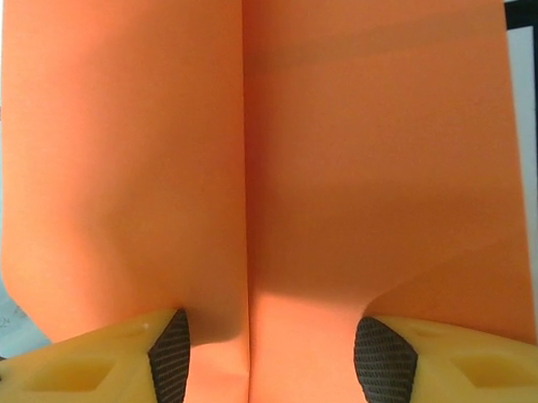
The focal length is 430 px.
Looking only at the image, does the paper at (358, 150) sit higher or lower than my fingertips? Higher.
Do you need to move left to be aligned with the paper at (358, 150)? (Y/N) N.
